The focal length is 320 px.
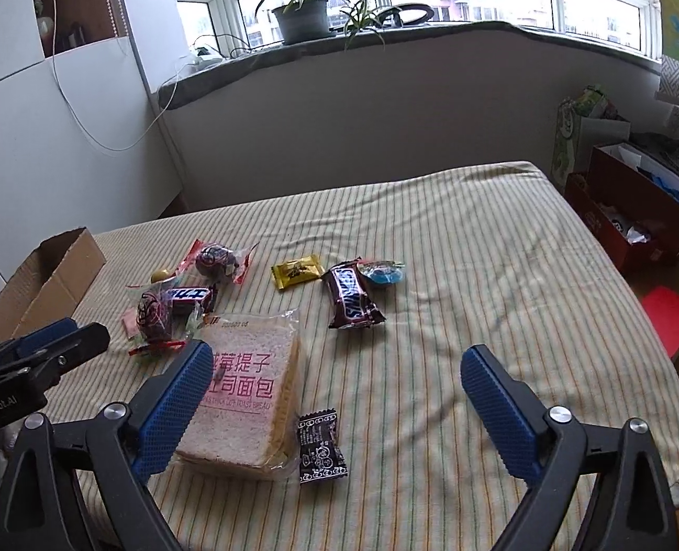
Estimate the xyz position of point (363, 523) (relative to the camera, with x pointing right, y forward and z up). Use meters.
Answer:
(0.014, 0.140, -0.138)

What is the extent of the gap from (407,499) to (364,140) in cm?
76.1

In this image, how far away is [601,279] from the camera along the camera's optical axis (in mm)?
215

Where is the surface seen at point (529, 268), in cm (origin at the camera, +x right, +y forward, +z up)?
(16.8, 25.0, 0.4)

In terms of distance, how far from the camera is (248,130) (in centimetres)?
75.3

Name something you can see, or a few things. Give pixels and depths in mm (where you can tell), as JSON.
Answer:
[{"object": "blue cup", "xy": [385, 273], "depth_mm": 261}, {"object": "red book", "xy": [673, 318]}, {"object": "open cardboard box", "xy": [50, 276]}, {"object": "yellow packet", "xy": [297, 271], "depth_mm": 296}, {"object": "bagged toast loaf", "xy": [249, 396], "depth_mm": 174}, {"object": "potted plant", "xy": [304, 14], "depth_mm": 596}]

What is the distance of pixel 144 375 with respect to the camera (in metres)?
0.238

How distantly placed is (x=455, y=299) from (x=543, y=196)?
0.639ft

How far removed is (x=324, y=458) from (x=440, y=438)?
6.9cm

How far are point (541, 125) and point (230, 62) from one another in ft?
2.704

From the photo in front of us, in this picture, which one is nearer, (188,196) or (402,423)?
(402,423)

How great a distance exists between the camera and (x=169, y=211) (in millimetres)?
874

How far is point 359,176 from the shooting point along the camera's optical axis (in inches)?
32.35

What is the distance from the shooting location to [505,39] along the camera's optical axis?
53.4cm

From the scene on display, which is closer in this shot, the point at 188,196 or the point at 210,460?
the point at 210,460

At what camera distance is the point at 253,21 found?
1.112 m

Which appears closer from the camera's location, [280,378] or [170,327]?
[280,378]

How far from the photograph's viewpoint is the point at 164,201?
80.5 centimetres
